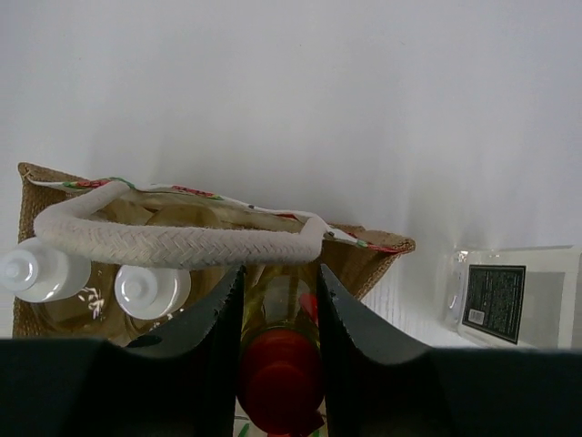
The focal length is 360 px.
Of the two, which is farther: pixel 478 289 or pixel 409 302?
pixel 409 302

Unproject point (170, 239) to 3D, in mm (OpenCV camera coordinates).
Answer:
(-32, 5, 95)

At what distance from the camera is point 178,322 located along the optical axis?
0.087 meters

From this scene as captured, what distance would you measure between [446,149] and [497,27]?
14.4cm

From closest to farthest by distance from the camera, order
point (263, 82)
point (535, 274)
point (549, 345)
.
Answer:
point (549, 345)
point (535, 274)
point (263, 82)

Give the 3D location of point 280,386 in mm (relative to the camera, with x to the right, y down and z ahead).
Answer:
(-3, 43, 93)

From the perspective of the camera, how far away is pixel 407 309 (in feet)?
1.100

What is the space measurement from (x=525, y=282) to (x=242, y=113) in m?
0.280

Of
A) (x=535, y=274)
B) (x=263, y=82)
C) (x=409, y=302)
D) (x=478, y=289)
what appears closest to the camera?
(x=535, y=274)

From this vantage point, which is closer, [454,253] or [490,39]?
[454,253]

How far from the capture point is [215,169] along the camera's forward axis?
35.0 centimetres

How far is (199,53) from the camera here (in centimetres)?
36.4

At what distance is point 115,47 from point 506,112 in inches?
15.94

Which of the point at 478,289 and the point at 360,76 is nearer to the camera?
the point at 478,289

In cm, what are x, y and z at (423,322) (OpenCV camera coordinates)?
(12.5, 9.5, 33.4)

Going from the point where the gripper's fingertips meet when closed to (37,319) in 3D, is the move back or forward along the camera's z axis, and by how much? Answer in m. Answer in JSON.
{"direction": "forward", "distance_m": 0.041}

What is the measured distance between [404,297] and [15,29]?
18.84 inches

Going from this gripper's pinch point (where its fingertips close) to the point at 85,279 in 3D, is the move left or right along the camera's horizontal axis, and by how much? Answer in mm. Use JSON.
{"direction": "left", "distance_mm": 93}

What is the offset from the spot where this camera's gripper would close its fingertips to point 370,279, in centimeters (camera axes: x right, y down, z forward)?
(4.7, 1.2, 4.6)

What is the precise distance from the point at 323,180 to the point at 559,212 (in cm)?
23.4

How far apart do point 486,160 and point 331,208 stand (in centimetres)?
16.3

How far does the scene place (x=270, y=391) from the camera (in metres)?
0.093

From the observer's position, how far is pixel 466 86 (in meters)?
0.359

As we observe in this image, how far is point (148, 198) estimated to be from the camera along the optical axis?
197 mm

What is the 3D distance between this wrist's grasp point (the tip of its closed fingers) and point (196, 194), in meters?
0.075

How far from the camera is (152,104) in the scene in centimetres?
35.8

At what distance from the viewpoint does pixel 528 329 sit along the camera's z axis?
8.30 inches
